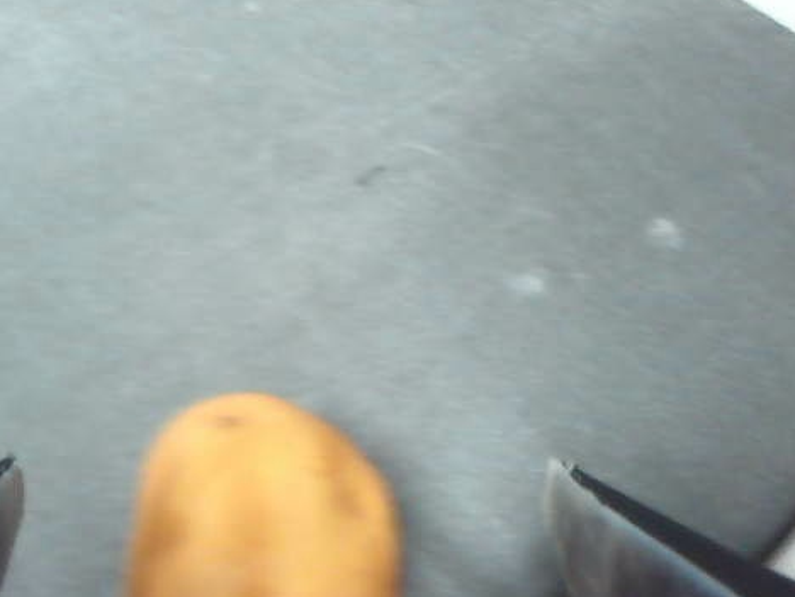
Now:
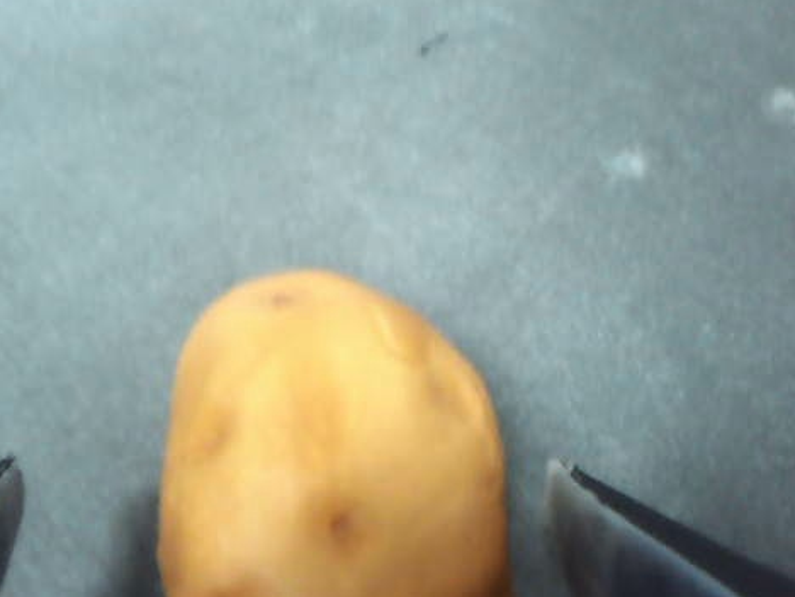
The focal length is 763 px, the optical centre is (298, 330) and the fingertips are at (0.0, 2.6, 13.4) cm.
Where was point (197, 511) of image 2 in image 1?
[159, 594]
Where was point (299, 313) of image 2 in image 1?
[242, 434]
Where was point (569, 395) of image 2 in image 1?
[469, 484]
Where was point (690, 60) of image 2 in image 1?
[587, 191]
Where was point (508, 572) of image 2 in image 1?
out of view
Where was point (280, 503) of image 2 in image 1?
[221, 591]
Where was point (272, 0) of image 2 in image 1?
[235, 134]
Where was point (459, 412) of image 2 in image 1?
[365, 514]
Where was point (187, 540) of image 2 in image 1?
out of view
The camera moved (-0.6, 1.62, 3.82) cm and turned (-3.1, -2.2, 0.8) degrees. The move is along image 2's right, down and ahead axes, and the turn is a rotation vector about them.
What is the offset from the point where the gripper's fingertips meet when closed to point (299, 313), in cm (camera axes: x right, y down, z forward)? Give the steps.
In image 1: (242, 434)
Lens distortion: small
With the camera's turn undone = (242, 434) rotated by (3.1, 2.2, -0.8) degrees = (273, 393)
Parallax in y = 393 - 313 = 80 px
Pixels from centre = 393 - 330 = 63 px
Depth = (focal length * move down - pixels from centre * move ahead) / parallax = (763 * 1.62 - 63 * 3.82) / 80 = (1236.06 - 240.66) / 80 = 995.4 / 80 = 12.4 cm
Right of the camera = (x - centre x) * depth / focal length = (299 - 298) * 12.4 / 763 = 0.0 cm
Down from the camera = (y - centre y) * depth / focal length = (313 - 330) * 12.4 / 763 = -0.3 cm
From the fingertips = (right, down, depth) - fingertips = (0.0, -0.3, 12.4) - (0.0, 2.6, 13.4) = (0.0, -2.9, -1.0) cm
Between the fingers? no
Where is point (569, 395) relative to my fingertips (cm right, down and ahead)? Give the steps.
In image 1: (469, 484)
Lens distortion: small
With the camera's turn undone = (469, 484) rotated by (3.1, 2.2, -0.8) degrees = (500, 440)
Parallax in x = 500 - 569 = -69 px
Pixels from centre = 500 - 298 = 202 px
Depth = (focal length * move right - pixels from centre * move ahead) / parallax = (763 * (-0.6) - 202 * 3.82) / (-69) = (-457.8 - 771.64) / (-69) = -1229.44 / (-69) = 17.8 cm
Right of the camera = (x - centre x) * depth / focal length = (569 - 298) * 17.8 / 763 = 6.3 cm
Down from the camera = (y - centre y) * depth / focal length = (395 - 330) * 17.8 / 763 = 1.5 cm
From the fingertips = (right, down, depth) - fingertips = (6.3, 1.5, 17.8) - (0.0, 2.6, 13.4) = (6.3, -1.1, 4.4) cm
Between the fingers? no
